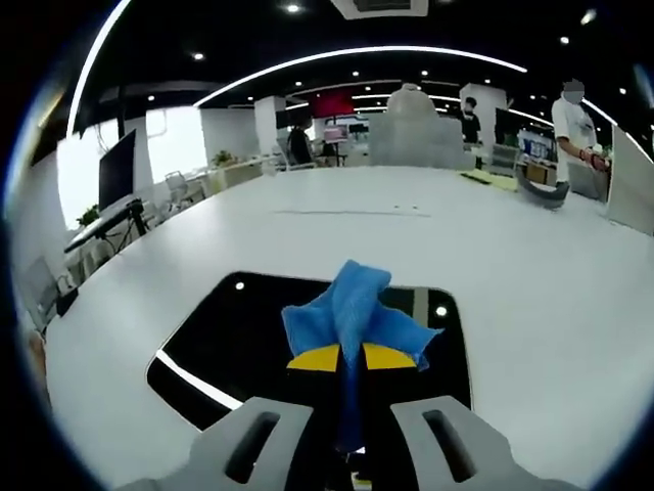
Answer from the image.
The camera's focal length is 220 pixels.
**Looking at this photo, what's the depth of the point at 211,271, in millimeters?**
237 millimeters from the camera.

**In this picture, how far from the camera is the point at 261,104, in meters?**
Roughly 4.708 meters.

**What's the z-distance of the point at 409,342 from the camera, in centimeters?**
Its depth is about 11.4 centimeters.

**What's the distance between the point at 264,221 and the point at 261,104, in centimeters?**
I'd say 629.4 centimeters.

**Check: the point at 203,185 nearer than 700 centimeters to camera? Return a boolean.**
True

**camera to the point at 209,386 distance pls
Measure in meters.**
Roughly 0.103 meters from the viewpoint.

